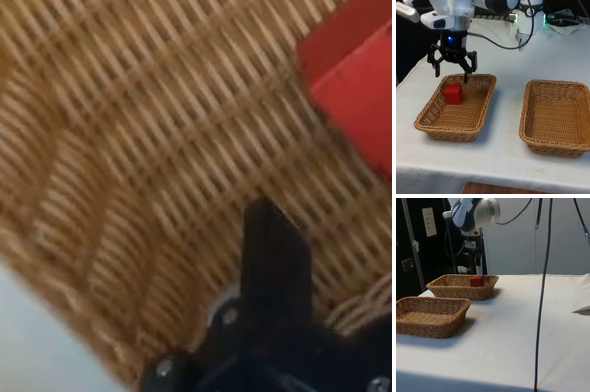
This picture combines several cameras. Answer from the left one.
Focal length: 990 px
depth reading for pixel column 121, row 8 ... 32.8 cm
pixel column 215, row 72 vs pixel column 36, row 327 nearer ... Pixel column 215, row 72
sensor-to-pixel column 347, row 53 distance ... 27.7 cm
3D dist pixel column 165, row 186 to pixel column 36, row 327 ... 8.6 cm
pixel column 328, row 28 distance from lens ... 30.7 cm
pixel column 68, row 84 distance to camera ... 33.9 cm
